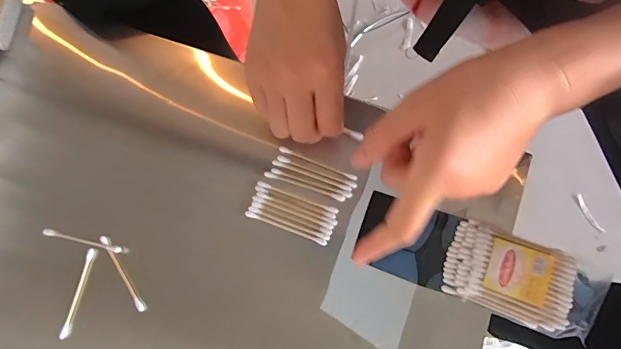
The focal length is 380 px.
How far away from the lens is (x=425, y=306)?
32.4cm

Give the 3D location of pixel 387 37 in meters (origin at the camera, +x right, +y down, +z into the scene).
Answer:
(0.172, -0.306, 0.855)

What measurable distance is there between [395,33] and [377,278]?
27.06 inches

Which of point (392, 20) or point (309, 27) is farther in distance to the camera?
point (392, 20)

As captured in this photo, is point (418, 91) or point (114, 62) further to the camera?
point (114, 62)

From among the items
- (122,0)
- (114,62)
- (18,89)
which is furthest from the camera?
(114,62)

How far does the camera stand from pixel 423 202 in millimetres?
222

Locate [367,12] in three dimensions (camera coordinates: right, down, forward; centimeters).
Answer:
(13.4, -37.8, 88.9)

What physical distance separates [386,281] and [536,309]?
0.363 feet

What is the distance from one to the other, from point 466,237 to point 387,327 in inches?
3.74

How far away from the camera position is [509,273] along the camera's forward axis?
0.958 feet

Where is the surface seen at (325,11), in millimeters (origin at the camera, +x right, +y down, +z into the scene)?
(11, -115, 269)

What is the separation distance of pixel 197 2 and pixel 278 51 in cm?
18.1

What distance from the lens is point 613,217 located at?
28.74 inches

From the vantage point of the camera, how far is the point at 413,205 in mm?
224

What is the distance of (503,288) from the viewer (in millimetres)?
291

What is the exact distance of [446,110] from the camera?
210mm

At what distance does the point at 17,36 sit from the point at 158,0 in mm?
153

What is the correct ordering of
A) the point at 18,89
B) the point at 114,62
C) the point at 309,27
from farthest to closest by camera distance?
1. the point at 114,62
2. the point at 18,89
3. the point at 309,27

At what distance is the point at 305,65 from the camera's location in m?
0.263

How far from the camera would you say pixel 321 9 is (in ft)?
0.881

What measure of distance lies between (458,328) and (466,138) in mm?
176

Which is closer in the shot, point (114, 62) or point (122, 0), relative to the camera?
point (122, 0)
